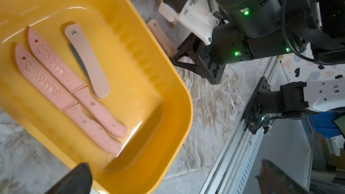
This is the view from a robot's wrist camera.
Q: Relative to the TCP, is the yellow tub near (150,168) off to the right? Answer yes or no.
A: No.
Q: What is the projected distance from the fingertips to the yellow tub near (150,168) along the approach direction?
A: 87 millimeters.
